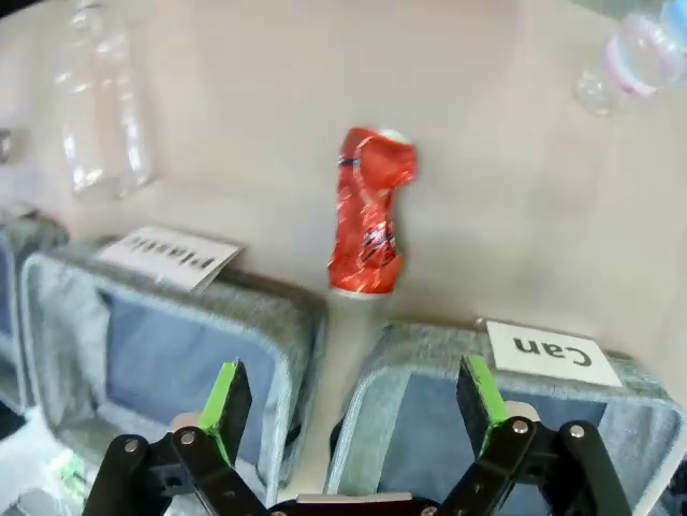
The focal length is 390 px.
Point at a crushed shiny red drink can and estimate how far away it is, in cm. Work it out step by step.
Position in the image: (378, 160)
Edge pixels: (365, 295), (380, 130)
Size in pixels = sqrt((380 - 365)^2 + (295 - 130)^2) = 166 px
Actual size ≈ 12.2 cm
Depth = focal length * actual size / size in pixels = 390 * 12.2 / 166 = 28.7 cm
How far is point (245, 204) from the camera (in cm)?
34.2
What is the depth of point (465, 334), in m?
0.295
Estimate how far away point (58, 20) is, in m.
0.362
